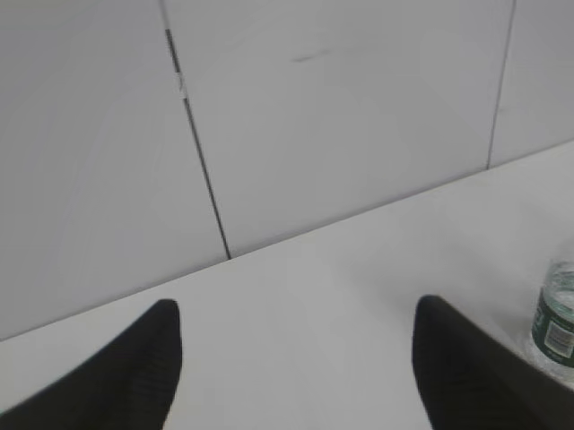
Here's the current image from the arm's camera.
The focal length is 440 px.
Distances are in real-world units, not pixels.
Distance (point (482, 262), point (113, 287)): 44 centimeters
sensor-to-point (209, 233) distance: 55 centimeters
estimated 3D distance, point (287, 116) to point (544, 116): 41 centimeters
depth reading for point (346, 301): 49 centimeters
